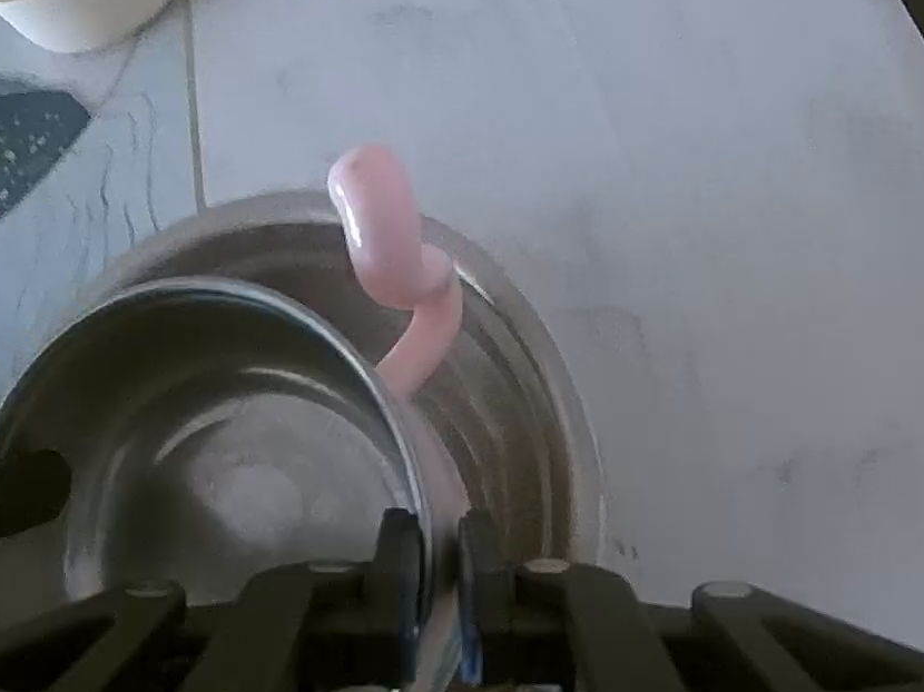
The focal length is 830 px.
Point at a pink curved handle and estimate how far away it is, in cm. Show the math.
Pixel: (399, 272)
Opposite edges: (359, 278), (446, 255)
Size in pixels = √((446 − 359)² + (278 − 255)²) = 90 px
Actual size ≈ 1.8 cm
Distance from the camera = focal length × actual size / size in pixels = 830 × 1.8 / 90 = 16.6 cm
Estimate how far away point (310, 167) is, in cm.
31.3
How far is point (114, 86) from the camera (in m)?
0.357
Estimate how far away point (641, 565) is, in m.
0.238
